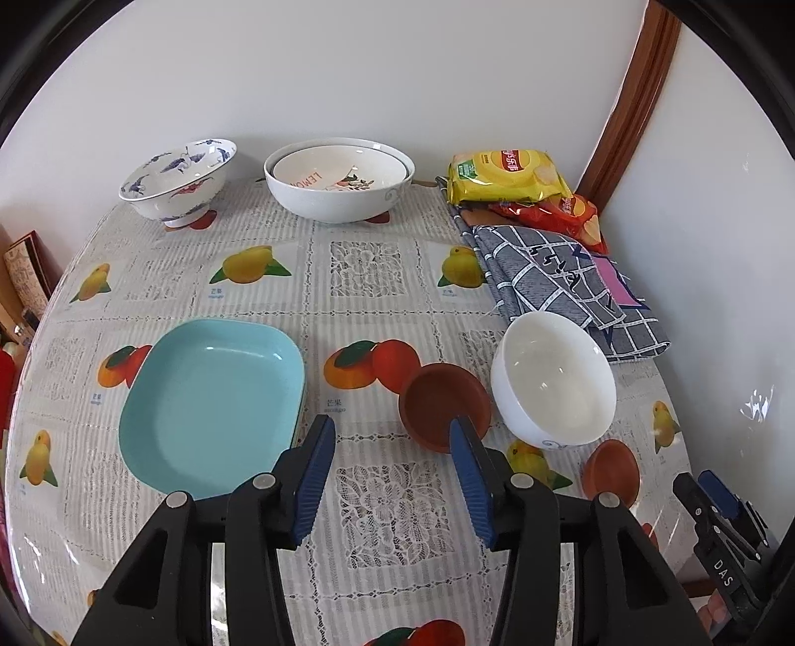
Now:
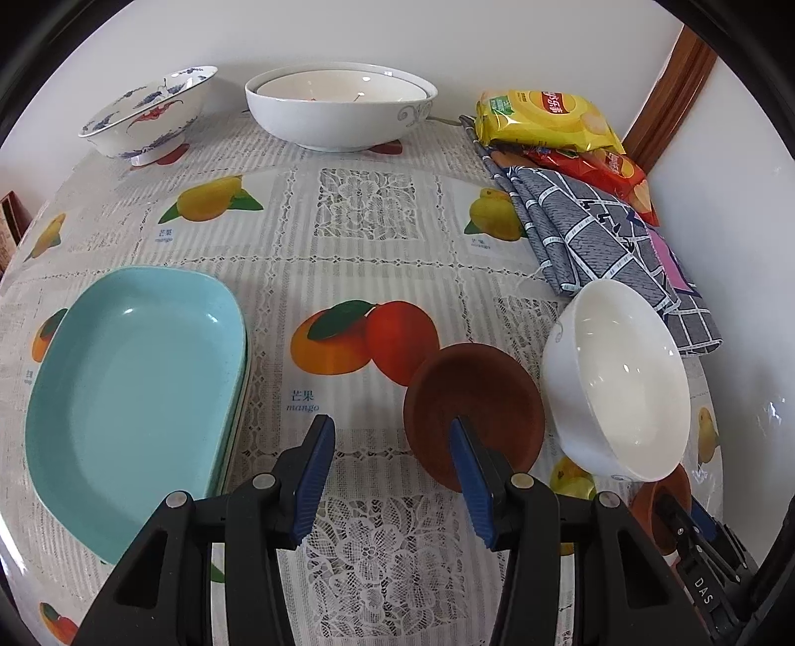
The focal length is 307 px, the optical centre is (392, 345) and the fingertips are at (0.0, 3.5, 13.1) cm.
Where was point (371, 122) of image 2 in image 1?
[365, 203]
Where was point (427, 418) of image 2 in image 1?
[415, 413]
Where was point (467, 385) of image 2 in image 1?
[438, 389]
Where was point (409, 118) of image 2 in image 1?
[393, 197]
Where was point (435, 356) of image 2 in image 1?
[415, 373]
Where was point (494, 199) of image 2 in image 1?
[461, 255]
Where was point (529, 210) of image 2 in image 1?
[487, 262]
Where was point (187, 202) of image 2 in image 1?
[231, 267]
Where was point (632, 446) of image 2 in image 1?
[570, 427]
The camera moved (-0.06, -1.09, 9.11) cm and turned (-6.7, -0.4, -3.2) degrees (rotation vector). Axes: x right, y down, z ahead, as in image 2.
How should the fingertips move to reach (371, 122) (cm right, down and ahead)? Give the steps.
Match in image 1: (365, 203)
Lens distortion: too large to triangulate
Depth ≈ 20.1 cm
Right of the camera ≈ -1.7 cm
Down from the camera ≈ -18.2 cm
From the fingertips = (right, down, depth) − fingertips = (-1.7, -18.2, 20.1) − (0.0, 3.5, 13.1) = (-1.7, -21.7, 7.0) cm
Would the fingertips close on that exact spot? no
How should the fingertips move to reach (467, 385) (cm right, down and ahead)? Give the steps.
Match in image 1: (438, 389)
Lens distortion: small
With the camera's turn undone = (438, 389) rotated by (6.7, 0.4, 3.2) degrees = (438, 355)
Shift in y = 355 − 385 = -30 px
Pixels from centre = 355 − 345 = 10 px
Depth = (focal length × move down − pixels from centre × move ahead) / shift = (307 × (-1.09) − 10 × 9.11) / (-30) = (-334.63 − 91.1) / (-30) = -425.73 / (-30) = 14.2 cm
Right of the camera = (x − centre x) × depth / focal length = (467 − 392) × 14.2 / 307 = 3.5 cm
Down from the camera = (y − centre y) × depth / focal length = (385 − 345) × 14.2 / 307 = 1.9 cm
From the fingertips = (right, down, depth) − fingertips = (3.5, 1.9, 14.2) − (0.0, 3.5, 13.1) = (3.5, -1.6, 1.1) cm
Would the fingertips close on that exact spot? maybe
